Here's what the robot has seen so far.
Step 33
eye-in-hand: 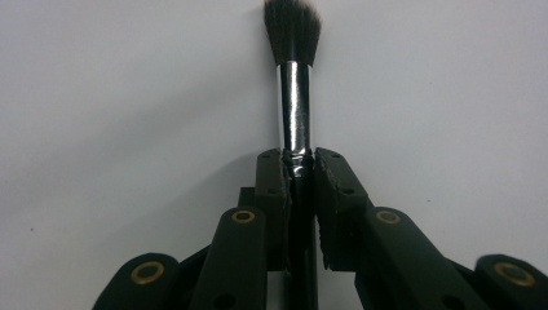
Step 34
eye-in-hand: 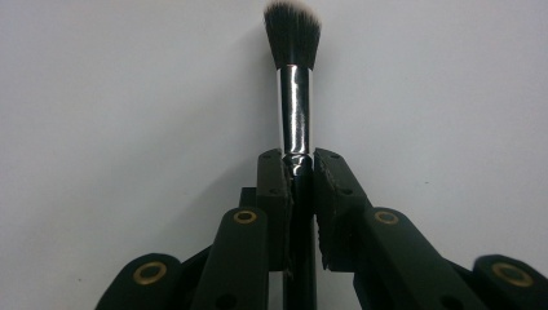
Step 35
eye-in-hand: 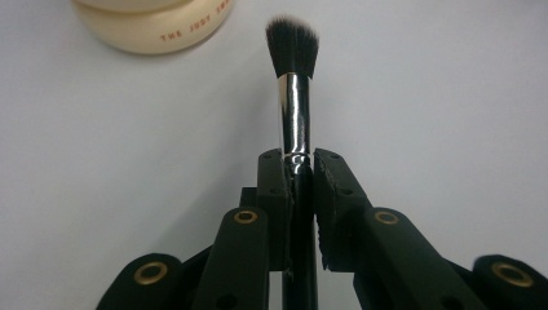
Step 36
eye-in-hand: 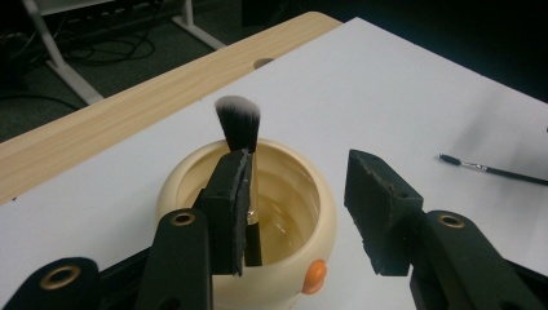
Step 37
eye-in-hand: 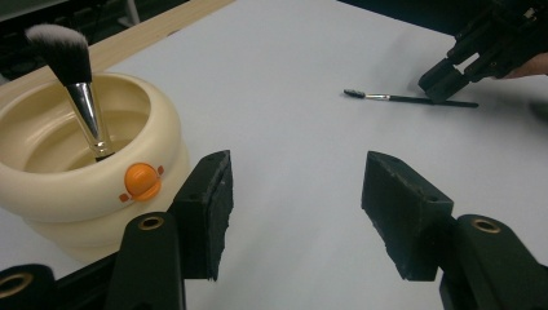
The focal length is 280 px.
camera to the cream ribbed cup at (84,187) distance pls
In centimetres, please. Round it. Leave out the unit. 13
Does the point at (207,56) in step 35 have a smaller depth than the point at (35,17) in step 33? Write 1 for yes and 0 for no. 0
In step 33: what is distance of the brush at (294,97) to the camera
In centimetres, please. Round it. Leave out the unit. 10
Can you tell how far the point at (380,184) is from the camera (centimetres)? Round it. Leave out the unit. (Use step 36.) 8
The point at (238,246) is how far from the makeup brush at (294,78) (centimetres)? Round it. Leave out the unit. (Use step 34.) 6
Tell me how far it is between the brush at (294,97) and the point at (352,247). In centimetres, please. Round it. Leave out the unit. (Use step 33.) 5
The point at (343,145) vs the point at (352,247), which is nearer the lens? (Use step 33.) point at (352,247)
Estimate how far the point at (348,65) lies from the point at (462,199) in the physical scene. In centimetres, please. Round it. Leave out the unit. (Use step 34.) 8
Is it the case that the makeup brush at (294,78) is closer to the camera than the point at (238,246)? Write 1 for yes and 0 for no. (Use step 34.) 0
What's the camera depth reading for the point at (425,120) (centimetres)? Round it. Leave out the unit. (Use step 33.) 12
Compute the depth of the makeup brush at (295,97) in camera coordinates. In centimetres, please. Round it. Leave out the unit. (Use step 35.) 10
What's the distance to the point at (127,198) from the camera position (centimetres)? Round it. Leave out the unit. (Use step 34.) 13
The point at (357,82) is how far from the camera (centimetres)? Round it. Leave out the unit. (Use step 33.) 13
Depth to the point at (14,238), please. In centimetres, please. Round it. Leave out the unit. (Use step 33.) 11
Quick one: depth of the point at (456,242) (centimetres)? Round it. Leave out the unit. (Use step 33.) 11
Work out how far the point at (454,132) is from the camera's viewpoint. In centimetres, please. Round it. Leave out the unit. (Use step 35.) 17
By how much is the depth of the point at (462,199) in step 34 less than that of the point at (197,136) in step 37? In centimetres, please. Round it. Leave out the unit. 16
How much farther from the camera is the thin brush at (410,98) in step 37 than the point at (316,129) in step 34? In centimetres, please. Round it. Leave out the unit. 21
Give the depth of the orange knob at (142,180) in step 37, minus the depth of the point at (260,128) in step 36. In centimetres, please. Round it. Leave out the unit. -19
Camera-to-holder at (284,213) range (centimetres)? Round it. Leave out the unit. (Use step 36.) 23
